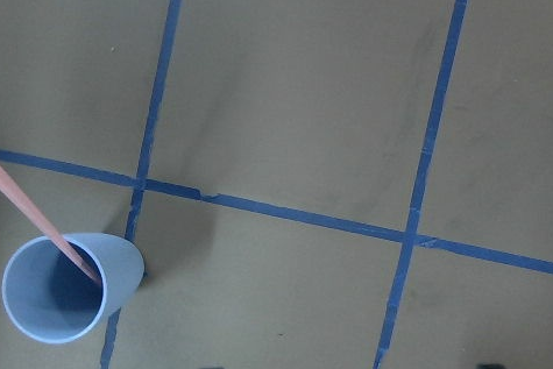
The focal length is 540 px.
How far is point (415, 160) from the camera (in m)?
0.475
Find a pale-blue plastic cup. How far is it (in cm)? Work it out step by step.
Location: (54, 303)
Edge pixels: (3, 295), (140, 280)
Size in pixels = √((140 − 3)² + (295 − 280)²) = 138 px
Real size ≈ 10.5 cm
Distance = focal length × real size / size in pixels = 540 × 10.5 / 138 = 41.1 cm
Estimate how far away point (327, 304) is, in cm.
48.7
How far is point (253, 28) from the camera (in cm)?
47.4
